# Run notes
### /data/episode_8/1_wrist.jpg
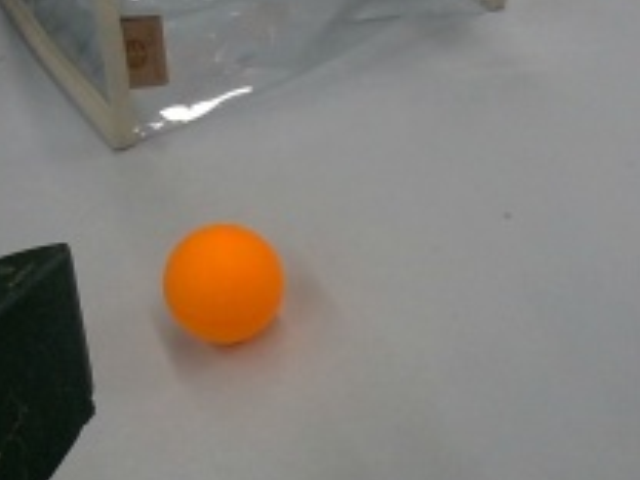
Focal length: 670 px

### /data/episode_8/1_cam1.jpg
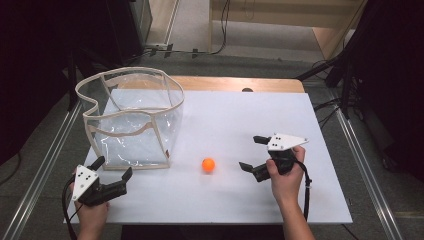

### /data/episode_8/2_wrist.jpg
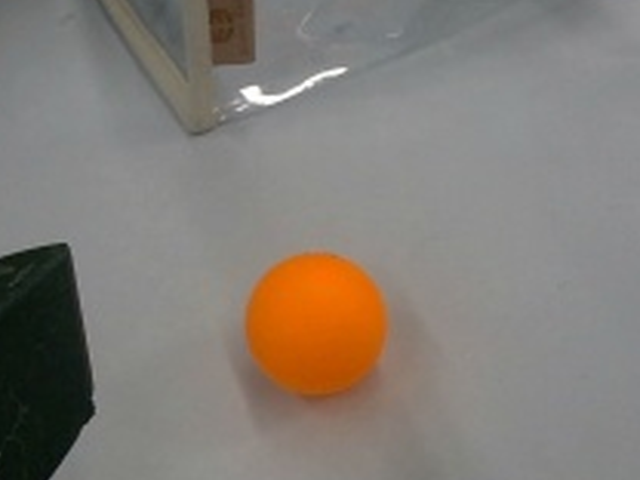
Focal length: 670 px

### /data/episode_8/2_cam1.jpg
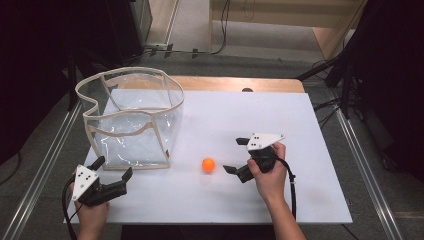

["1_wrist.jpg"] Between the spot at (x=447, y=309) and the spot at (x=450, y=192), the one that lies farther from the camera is the spot at (x=450, y=192).
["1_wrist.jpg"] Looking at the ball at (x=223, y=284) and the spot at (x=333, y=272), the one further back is the spot at (x=333, y=272).
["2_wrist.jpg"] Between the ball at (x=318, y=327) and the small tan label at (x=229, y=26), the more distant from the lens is the small tan label.
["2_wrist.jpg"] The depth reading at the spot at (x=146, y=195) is 25.9 centimeters.
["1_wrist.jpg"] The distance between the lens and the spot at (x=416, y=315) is 23.6 centimeters.
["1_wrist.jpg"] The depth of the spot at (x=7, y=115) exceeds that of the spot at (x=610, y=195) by 7.1 centimeters.
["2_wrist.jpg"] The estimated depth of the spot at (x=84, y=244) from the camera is 24.4 centimeters.
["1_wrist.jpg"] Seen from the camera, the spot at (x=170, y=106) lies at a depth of 34.2 centimeters.
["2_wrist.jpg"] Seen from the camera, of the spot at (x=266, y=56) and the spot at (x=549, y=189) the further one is the spot at (x=266, y=56).
